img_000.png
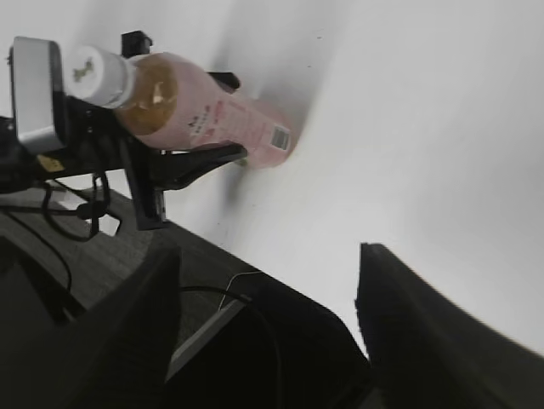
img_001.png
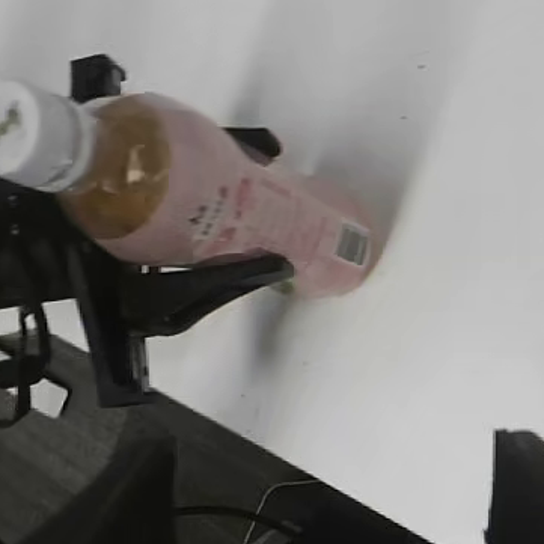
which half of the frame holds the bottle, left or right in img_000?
left

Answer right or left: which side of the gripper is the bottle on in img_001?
left

